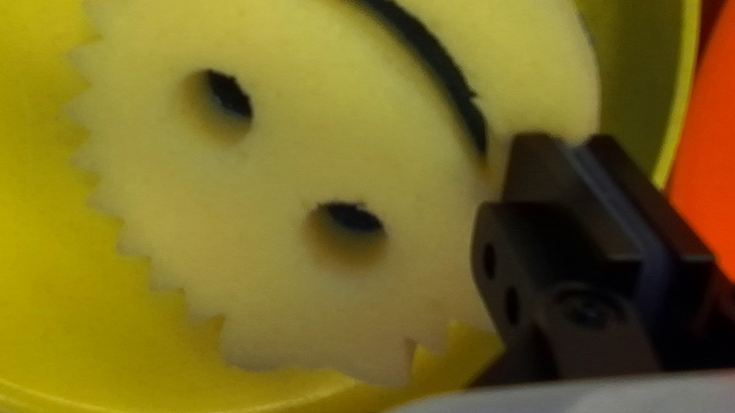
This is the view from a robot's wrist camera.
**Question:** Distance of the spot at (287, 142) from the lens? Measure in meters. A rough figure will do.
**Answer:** 0.16 meters.

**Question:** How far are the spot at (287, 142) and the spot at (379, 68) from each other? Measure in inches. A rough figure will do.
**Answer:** 1 inch.

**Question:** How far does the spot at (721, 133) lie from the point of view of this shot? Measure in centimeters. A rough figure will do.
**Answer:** 21 centimeters.

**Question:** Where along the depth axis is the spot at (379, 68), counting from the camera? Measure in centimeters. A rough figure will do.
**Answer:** 15 centimeters.

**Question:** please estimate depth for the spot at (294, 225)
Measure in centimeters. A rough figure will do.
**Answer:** 17 centimeters.

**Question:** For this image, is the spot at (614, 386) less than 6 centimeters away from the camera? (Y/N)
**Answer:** N.

